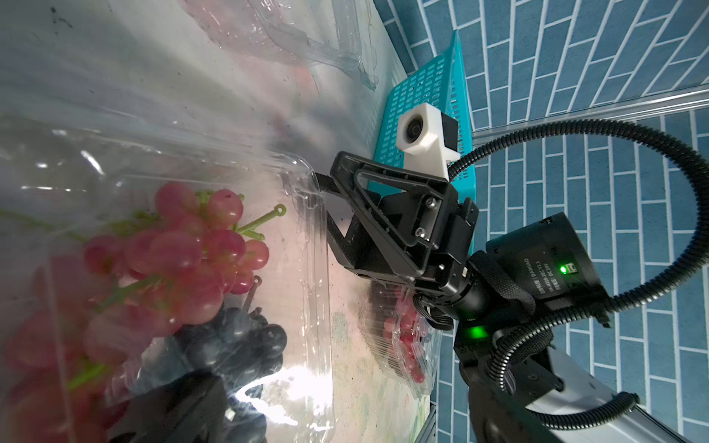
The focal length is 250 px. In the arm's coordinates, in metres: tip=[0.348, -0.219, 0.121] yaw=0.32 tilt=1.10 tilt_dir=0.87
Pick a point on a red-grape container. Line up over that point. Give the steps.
Red-grape container: at (402, 339)
Where the gripper would land: (191, 326)
Offset right in the image ≈ 0.208 m
Offset up in the image ≈ -0.062 m
Image right, in the arm's axes = (cos(yaw), sin(yaw)) = (cos(0.32), sin(0.32)) = (0.949, 0.315)
Image up, in the arm's axes = (-sin(yaw), cos(yaw)) = (-0.315, 0.949)
Move = offset right × image right + offset up × image up = 0.208 × (0.949, 0.315) + (-0.062) × (-0.315, 0.949) = (0.217, 0.007) m
Target = tip + move = (0.348, -0.219) + (0.217, 0.007) = (0.565, -0.212) m
Length of the move = √(0.217² + 0.007²) = 0.217 m
Already lined up (within 0.02 m)? 0.217 ≥ 0.02, so no
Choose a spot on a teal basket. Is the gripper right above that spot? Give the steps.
Teal basket: at (437, 85)
Where the gripper would land: (191, 326)
Offset right in the image ≈ 0.244 m
Offset up in the image ≈ 0.233 m
Image right, in the arm's axes = (cos(yaw), sin(yaw)) = (cos(0.32), sin(0.32)) = (0.949, 0.315)
Image up, in the arm's axes = (-sin(yaw), cos(yaw)) = (-0.315, 0.949)
Move = offset right × image right + offset up × image up = 0.244 × (0.949, 0.315) + 0.233 × (-0.315, 0.949) = (0.158, 0.298) m
Target = tip + move = (0.348, -0.219) + (0.158, 0.298) = (0.506, 0.079) m
Length of the move = √(0.158² + 0.298²) = 0.337 m
Lined up (within 0.02 m)? 0.337 ≥ 0.02, so no
